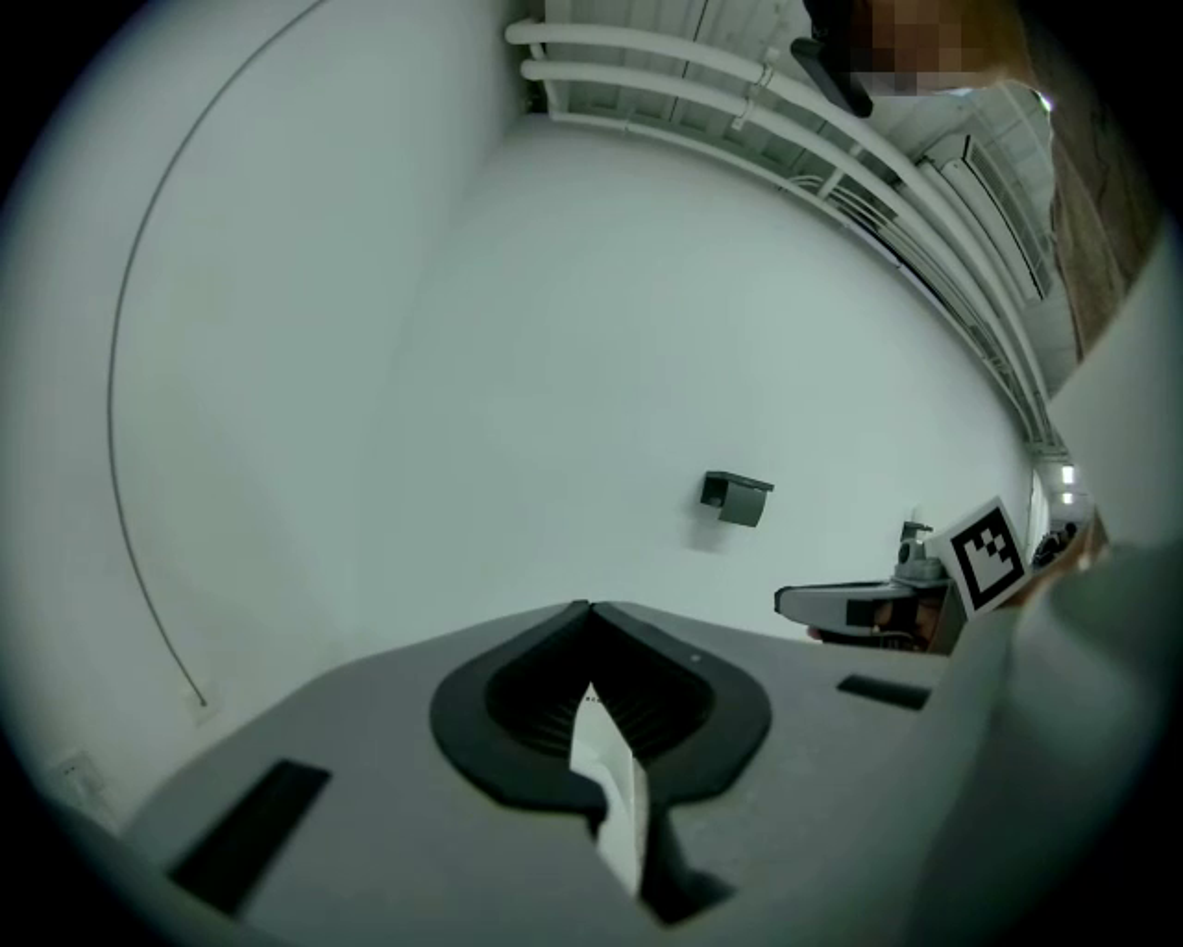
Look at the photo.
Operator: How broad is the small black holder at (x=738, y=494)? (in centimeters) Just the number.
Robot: 18.7
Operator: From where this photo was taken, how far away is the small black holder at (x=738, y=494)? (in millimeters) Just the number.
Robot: 736
